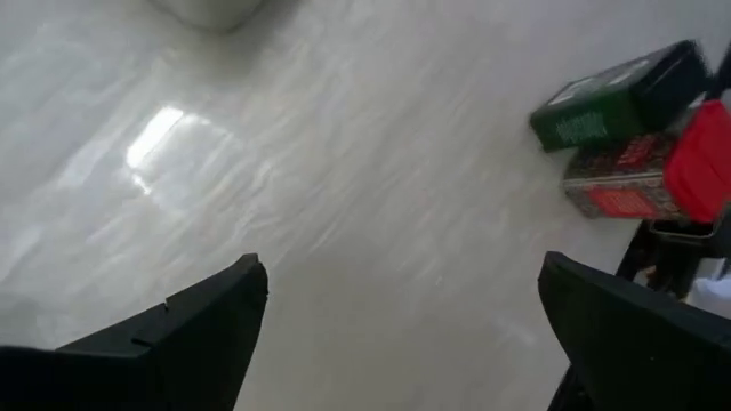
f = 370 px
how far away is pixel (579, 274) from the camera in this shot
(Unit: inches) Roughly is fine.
3
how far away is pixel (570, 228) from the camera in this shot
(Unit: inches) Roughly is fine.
11
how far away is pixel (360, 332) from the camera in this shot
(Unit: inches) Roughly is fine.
9
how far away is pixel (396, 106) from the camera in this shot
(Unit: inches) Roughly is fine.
9
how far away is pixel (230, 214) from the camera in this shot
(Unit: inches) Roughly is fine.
8
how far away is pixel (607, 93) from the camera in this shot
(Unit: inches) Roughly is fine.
8
